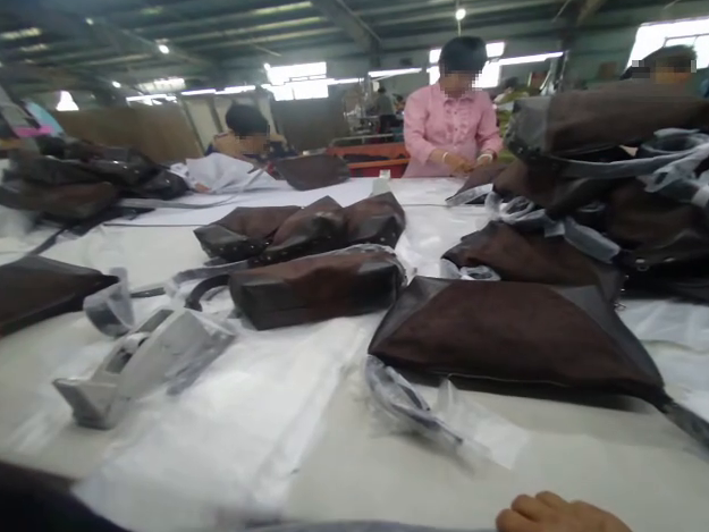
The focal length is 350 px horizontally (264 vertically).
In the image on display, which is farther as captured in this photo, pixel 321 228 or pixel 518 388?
pixel 321 228

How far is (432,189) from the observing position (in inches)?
58.21

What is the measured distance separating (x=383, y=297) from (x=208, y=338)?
0.32 meters

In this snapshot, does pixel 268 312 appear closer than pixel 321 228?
Yes

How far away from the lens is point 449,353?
464mm

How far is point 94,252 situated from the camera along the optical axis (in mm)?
1099

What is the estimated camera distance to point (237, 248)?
0.87 metres

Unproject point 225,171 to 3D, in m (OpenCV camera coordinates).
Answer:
(-0.545, -0.528, 1.527)

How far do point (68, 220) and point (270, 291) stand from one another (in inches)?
44.61

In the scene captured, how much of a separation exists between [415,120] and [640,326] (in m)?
1.36

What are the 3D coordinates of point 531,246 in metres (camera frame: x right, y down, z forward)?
(0.345, -0.050, 0.677)

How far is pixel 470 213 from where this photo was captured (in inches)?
44.61

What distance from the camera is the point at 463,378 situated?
461 mm

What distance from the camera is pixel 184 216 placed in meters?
1.40

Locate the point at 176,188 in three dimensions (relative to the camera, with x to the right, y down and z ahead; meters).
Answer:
(-0.799, -0.463, 1.629)

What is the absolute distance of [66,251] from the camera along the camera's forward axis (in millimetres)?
1134

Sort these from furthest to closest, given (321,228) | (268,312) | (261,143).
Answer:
1. (261,143)
2. (321,228)
3. (268,312)

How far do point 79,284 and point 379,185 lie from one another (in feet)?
3.46

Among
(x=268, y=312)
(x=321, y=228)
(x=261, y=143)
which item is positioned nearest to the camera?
(x=268, y=312)

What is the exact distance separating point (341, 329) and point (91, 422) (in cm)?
37.6

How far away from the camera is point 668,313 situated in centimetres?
56.4

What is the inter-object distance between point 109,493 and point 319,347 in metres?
0.32

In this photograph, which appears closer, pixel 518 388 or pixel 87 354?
pixel 518 388
